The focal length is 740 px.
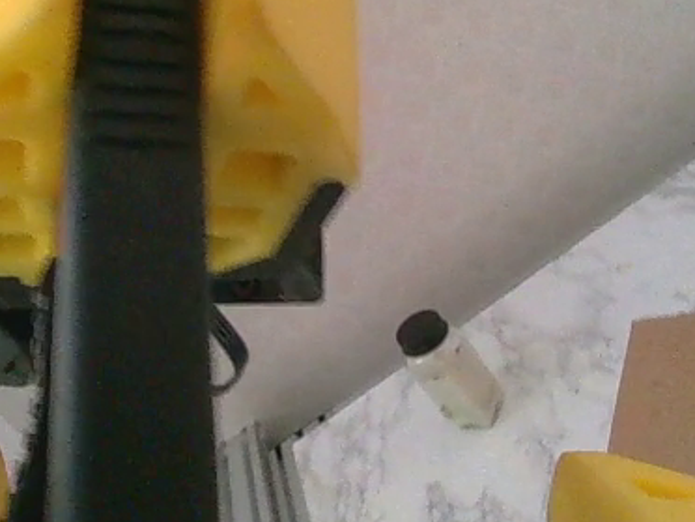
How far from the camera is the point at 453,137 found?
2.538 ft

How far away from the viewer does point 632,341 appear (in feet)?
1.299

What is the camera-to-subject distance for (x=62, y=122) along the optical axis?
0.248 feet

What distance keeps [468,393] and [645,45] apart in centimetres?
42.5

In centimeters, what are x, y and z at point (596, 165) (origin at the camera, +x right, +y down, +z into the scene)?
(27.0, -10.5, 82.4)

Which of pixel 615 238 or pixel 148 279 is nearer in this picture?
pixel 148 279

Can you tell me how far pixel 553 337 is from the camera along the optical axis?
687 mm

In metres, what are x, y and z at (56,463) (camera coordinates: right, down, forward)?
(-0.025, 0.018, 0.063)

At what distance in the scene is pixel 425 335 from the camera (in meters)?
0.619

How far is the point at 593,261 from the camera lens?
2.413ft

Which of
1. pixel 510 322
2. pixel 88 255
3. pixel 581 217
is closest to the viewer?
pixel 88 255

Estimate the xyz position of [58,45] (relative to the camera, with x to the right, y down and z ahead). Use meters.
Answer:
(-0.028, -0.021, 0.067)

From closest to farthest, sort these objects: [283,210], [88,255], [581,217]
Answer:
[88,255], [283,210], [581,217]

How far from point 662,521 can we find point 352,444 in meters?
0.672

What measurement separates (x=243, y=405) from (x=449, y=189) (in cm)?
33.1

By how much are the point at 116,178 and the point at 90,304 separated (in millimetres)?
13

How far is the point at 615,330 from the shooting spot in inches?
25.60

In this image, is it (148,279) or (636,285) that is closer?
(148,279)

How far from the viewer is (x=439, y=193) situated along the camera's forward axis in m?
0.794

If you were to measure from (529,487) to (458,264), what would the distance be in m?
0.301

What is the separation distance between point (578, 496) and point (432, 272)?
73.9cm

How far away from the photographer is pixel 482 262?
32.92 inches

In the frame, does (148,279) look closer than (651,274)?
Yes
